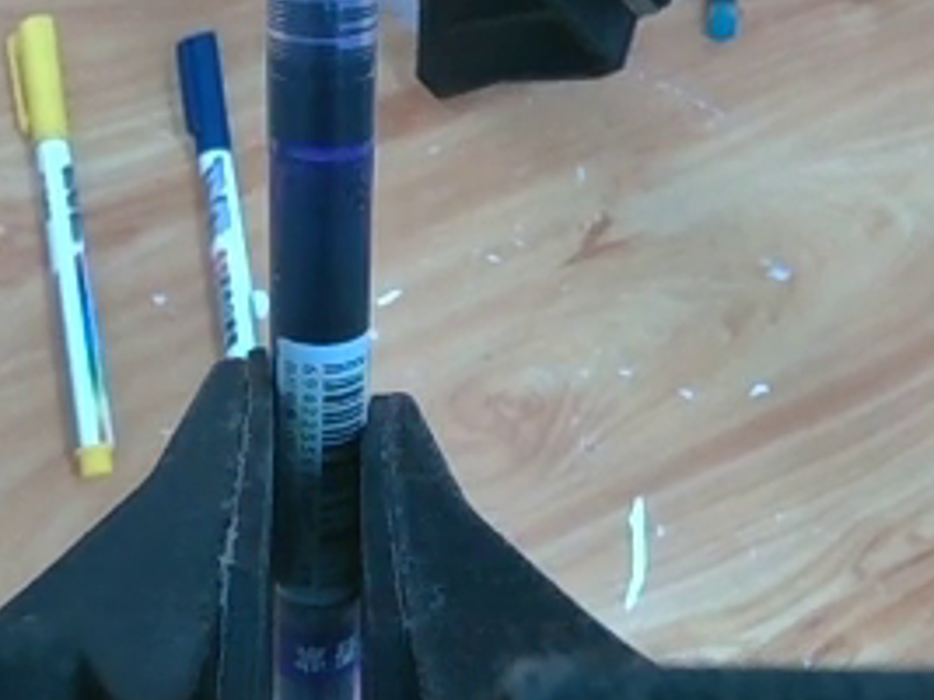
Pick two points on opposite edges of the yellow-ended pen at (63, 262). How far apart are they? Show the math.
True size: about 13.9 cm
Endpoints: (28, 20), (94, 474)
Size in the image = sqrt((94 - 28)^2 + (474 - 20)^2) = 459 px
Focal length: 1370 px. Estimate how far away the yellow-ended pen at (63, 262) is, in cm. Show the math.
Distance = focal length * true size / size in the image = 1370 * 13.9 / 459 = 41.5 cm
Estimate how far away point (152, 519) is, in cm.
10.1
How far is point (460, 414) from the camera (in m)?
0.413
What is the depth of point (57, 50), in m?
0.426
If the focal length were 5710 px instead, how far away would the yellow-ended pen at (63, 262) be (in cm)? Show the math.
Distance = focal length * true size / size in the image = 5710 * 13.9 / 459 = 172.9 cm
